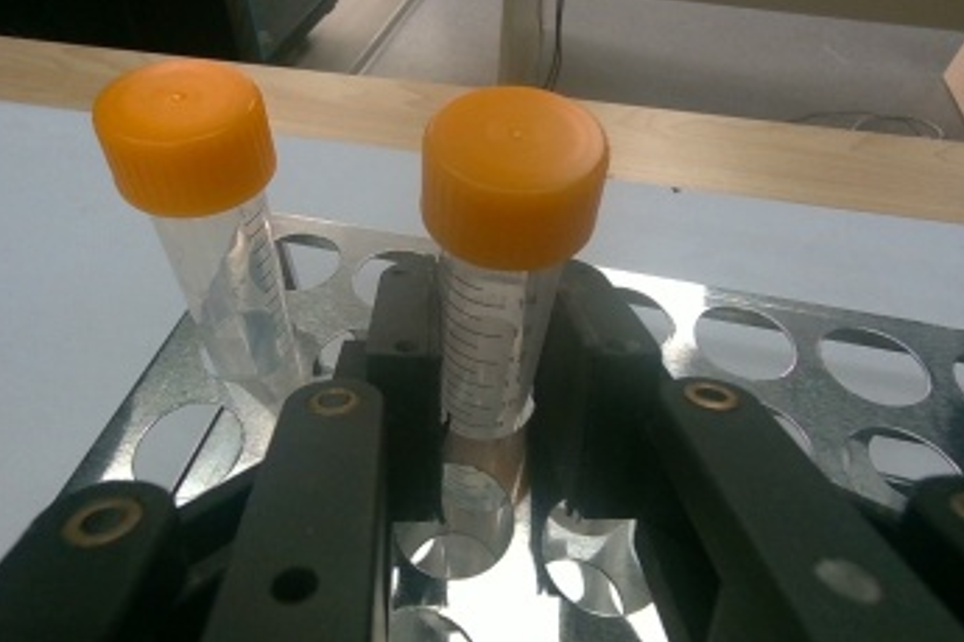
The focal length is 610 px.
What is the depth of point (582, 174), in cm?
5.6
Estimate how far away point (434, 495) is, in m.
0.081
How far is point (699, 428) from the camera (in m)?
0.067
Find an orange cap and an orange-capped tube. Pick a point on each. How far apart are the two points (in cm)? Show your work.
Orange cap: at (180, 115), depth ~ 7.5 cm
Orange-capped tube: at (515, 146), depth ~ 5.8 cm
Offset across the image ~ 4.0 cm
Depth offset = 7.5 - 5.8 = 1.7 cm
Straight-line distance = sqrt(offset across the image**2 + depth offset**2) = sqrt(4.0**2 + 1.7**2) = 4.3 cm
